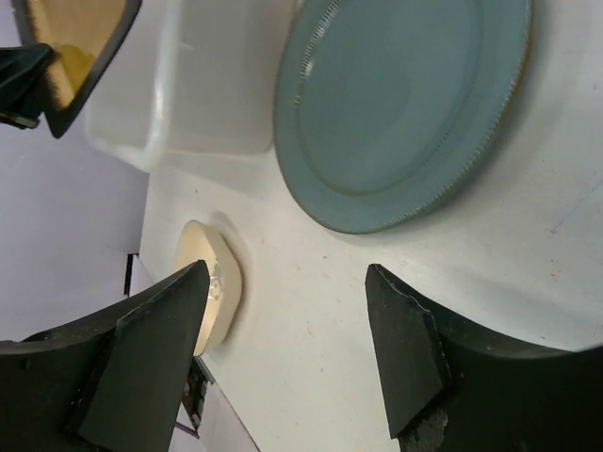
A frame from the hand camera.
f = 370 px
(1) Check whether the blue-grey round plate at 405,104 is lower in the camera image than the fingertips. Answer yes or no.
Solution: No.
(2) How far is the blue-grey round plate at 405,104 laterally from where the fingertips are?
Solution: Looks like 7.4 cm right.
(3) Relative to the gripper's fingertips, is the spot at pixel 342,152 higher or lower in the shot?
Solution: In the shot, the spot at pixel 342,152 appears higher than the gripper's fingertips.
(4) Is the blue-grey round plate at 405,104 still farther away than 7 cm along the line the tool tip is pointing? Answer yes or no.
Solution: yes
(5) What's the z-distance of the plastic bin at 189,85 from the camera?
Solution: Maybe 28.7 cm.
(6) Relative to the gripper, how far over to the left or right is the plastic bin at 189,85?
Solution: 8.3 cm left, more or less.
